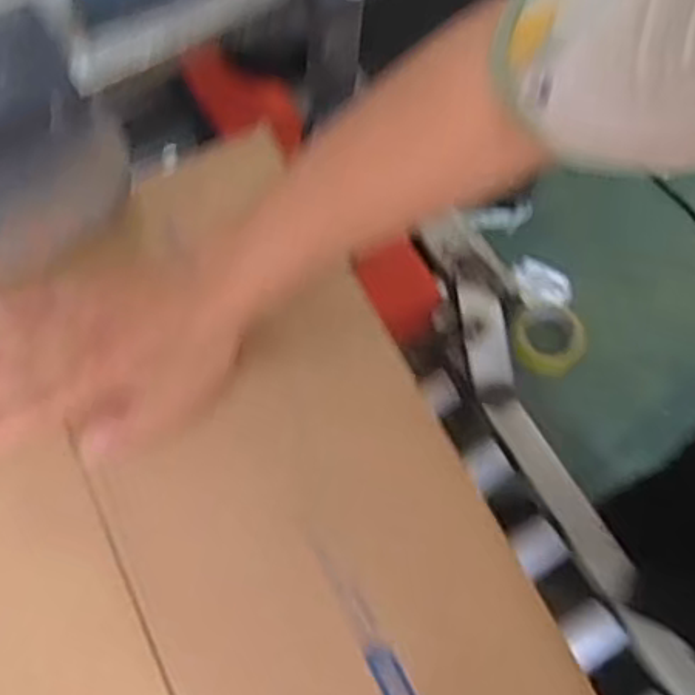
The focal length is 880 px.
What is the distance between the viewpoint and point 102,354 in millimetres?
457

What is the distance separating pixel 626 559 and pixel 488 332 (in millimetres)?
215

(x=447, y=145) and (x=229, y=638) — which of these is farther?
(x=229, y=638)

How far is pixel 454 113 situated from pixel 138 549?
0.859 ft

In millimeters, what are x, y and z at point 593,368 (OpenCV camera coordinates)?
(372, 25, 1363)

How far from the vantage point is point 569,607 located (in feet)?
2.42

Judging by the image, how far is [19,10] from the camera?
43.8 cm

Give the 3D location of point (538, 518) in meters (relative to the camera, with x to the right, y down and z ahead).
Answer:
(0.157, 0.137, 0.757)

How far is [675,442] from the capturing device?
4.263 ft

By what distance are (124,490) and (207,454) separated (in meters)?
0.04

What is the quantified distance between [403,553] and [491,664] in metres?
0.06

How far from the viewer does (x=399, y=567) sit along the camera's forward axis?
17.67 inches

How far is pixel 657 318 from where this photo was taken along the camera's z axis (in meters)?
1.38

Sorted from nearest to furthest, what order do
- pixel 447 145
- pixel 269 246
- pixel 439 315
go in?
pixel 447 145
pixel 269 246
pixel 439 315

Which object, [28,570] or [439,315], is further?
[439,315]

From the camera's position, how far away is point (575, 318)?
135.4 cm

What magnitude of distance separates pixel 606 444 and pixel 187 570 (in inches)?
37.94

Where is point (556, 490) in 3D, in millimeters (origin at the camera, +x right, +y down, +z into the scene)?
(171, 113, 748)

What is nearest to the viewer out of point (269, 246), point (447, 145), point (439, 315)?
point (447, 145)

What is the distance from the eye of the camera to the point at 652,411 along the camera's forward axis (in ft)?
4.36

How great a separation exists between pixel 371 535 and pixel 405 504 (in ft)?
0.08

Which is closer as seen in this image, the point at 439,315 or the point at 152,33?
the point at 152,33

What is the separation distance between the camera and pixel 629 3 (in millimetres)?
289
